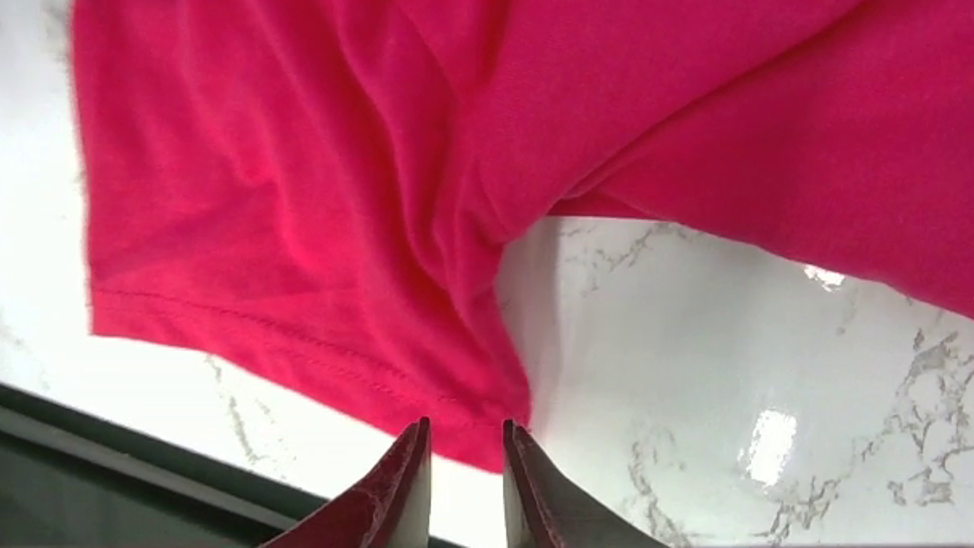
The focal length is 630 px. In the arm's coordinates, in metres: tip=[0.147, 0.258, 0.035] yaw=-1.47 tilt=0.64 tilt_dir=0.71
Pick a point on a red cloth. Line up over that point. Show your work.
Red cloth: at (321, 143)
Going straight down, the gripper lands at: (495, 405)
Gap right in the image: about -0.046 m
Gap up in the image: about 0.066 m
Image right, in the arm's axes = (cos(yaw), sin(yaw)) = (cos(-1.47), sin(-1.47)) = (0.101, -0.995)
Image up, in the arm's axes = (-sin(yaw), cos(yaw)) = (0.995, 0.101)
Move = gap right * image right + gap up * image up = -0.046 * (0.101, -0.995) + 0.066 * (0.995, 0.101) = (0.061, 0.052) m
Goal = tip + move = (0.147, 0.258) + (0.061, 0.052) = (0.208, 0.310) m
Distance to move = sqrt(0.061^2 + 0.052^2) = 0.080 m
Lined up already (within 0.02 m)? 0.080 >= 0.02, so no
